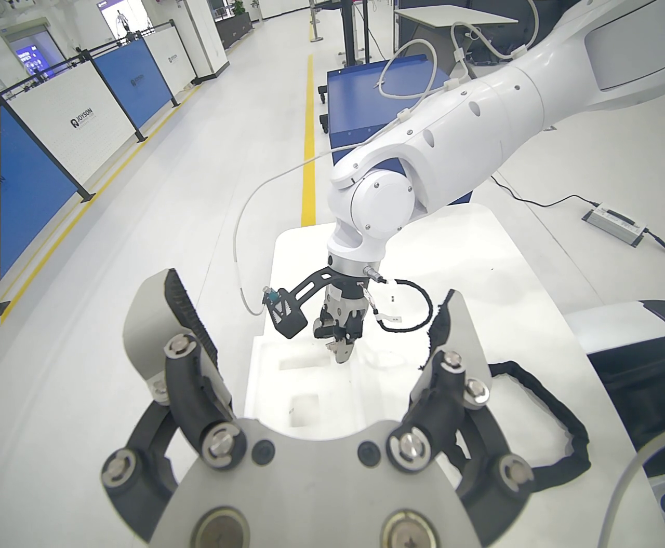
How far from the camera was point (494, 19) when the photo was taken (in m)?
1.569

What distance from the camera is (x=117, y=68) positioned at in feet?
9.996

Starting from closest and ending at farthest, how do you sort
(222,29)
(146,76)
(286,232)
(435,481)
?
(435,481) < (286,232) < (146,76) < (222,29)

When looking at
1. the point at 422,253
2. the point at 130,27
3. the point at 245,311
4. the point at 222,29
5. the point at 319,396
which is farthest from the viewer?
the point at 222,29

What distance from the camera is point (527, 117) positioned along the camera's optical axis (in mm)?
235

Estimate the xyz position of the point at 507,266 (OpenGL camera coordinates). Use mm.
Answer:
(421, 26, -537)

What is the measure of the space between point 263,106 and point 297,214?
2.521m

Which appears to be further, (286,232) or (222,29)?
(222,29)

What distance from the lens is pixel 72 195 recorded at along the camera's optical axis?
8.291 feet

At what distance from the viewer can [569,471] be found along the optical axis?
0.300 m

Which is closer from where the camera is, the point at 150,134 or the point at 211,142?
the point at 211,142

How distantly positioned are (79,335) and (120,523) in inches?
43.59

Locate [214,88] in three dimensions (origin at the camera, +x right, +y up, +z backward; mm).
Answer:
(-1936, 3573, -4487)

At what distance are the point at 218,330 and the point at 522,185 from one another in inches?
81.76

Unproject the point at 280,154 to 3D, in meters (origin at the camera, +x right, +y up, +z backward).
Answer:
(-0.359, 1.194, -2.372)

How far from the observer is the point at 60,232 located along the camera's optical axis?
231.2 centimetres

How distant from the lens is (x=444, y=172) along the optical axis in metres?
0.257

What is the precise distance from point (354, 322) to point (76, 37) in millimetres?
6201

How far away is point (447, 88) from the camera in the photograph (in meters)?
0.252

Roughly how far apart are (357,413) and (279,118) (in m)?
3.378

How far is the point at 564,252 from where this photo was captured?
1215mm

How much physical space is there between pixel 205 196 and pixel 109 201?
125.4cm

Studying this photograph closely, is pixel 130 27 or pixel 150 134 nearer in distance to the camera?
pixel 150 134
